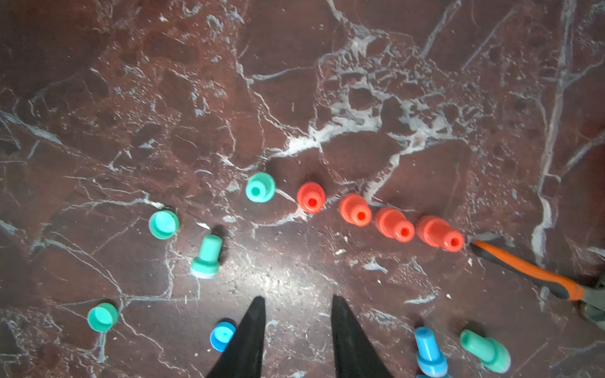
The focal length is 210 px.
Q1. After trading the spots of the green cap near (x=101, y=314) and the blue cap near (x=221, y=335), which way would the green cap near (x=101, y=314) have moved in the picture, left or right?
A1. right

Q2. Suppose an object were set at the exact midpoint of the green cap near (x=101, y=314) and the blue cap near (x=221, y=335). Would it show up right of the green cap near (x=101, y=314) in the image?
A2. yes

